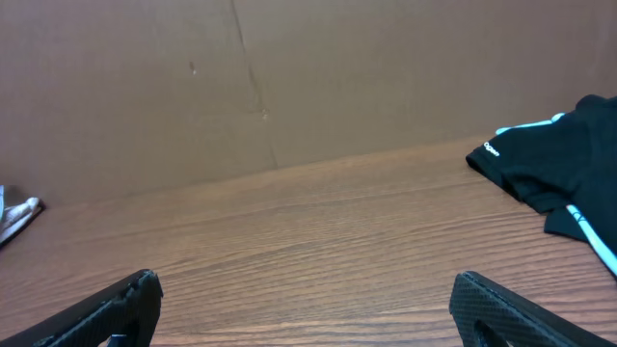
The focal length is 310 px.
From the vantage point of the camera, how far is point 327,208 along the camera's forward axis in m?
0.474

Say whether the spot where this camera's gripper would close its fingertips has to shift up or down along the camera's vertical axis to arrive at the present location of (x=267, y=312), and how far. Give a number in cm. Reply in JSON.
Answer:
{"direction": "down", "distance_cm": 11.0}

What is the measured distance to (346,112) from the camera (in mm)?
581

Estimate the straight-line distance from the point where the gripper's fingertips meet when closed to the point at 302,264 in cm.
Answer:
29.1

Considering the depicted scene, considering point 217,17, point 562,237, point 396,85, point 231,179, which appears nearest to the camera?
point 562,237

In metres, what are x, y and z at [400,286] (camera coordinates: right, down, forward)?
(0.096, 0.116, 0.316)

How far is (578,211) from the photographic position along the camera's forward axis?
0.332m

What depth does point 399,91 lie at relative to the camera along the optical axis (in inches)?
22.02

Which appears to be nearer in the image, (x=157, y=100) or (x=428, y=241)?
(x=428, y=241)

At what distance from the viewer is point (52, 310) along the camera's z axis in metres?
0.391

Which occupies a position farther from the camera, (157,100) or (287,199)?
(157,100)

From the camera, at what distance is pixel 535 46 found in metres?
0.516

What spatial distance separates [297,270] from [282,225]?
100mm

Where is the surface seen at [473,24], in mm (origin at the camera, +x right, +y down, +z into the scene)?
(274, -241, 504)

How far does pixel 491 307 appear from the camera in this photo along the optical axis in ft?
0.249

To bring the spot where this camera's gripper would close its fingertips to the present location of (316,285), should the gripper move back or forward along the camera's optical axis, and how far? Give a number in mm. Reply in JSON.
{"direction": "forward", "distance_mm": 246}

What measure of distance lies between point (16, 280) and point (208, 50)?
0.467 meters

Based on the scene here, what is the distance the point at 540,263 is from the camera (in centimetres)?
30.4

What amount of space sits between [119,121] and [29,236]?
28.2cm

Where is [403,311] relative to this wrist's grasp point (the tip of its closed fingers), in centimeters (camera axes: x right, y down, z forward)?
(9.1, 9.5, 19.4)

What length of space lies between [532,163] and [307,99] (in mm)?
360

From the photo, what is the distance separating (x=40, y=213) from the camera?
2.284 ft

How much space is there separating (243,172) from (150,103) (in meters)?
0.217

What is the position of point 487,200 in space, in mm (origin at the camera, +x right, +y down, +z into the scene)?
(240, 37, 411)

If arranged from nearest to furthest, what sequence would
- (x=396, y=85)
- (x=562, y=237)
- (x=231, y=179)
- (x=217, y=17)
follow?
(x=562, y=237)
(x=217, y=17)
(x=396, y=85)
(x=231, y=179)

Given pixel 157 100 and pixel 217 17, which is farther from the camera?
pixel 157 100

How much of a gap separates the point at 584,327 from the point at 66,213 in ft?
2.784
